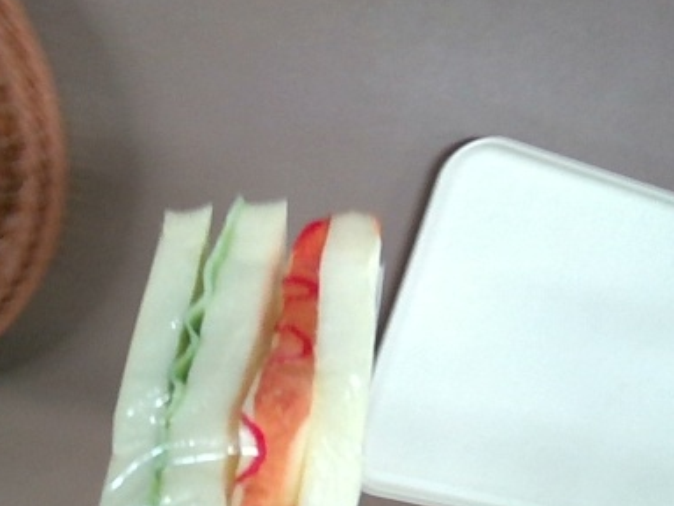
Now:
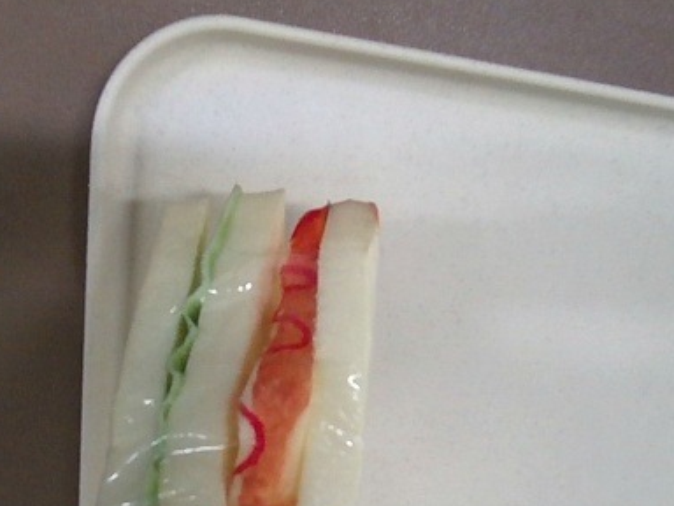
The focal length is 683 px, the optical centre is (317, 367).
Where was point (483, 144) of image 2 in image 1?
[596, 202]
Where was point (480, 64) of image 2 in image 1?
[602, 169]
